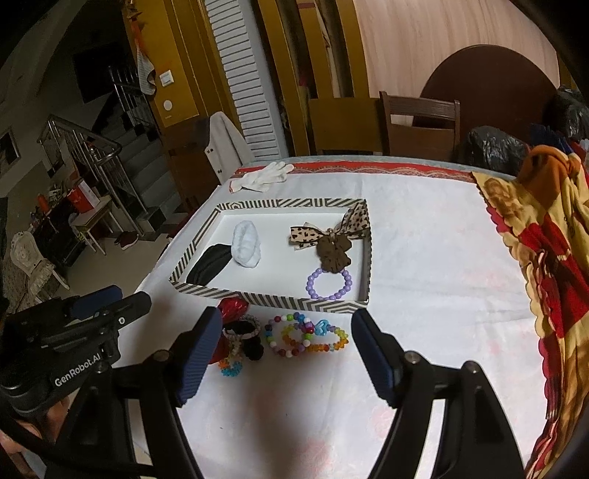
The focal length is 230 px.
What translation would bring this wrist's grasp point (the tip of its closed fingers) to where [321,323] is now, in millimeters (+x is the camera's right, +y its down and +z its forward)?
(49, 61, 164)

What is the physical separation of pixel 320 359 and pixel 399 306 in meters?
0.13

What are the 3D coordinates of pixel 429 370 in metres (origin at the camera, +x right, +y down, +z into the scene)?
(0.055, 0.045, 0.064)

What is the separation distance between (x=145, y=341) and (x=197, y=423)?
0.18m

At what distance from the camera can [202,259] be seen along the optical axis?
38.9cm

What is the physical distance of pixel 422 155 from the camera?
81.3 centimetres

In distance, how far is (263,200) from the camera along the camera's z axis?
0.47 metres

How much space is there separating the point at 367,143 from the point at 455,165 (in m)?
0.51

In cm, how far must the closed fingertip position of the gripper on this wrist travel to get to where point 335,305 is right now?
16.9

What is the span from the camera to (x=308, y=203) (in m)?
0.45

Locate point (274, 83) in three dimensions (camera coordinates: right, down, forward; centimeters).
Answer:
(-5.7, -94.6, 100.7)

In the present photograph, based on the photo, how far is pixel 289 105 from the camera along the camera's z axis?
96.8 cm

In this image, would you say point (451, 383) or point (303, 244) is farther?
point (303, 244)

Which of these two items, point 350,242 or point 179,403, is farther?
point 350,242

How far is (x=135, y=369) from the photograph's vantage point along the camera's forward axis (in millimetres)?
68

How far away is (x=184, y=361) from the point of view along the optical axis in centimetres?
7.4

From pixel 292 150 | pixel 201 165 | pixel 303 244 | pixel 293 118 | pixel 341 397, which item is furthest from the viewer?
pixel 292 150

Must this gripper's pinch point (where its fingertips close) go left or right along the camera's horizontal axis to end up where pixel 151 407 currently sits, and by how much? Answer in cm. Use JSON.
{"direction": "left", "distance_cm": 4.3}

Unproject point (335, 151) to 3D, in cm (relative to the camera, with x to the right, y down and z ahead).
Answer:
(25.6, -50.9, 104.4)

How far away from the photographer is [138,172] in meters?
2.15

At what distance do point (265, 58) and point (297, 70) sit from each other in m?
0.23

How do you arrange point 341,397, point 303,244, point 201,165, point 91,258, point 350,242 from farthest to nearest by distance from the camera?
point 91,258 → point 201,165 → point 303,244 → point 350,242 → point 341,397

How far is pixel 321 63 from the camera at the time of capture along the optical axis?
754 millimetres

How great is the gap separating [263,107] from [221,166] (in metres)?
0.39

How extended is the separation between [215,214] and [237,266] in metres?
0.16

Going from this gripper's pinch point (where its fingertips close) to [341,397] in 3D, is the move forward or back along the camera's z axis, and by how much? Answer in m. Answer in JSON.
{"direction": "forward", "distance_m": 0.091}
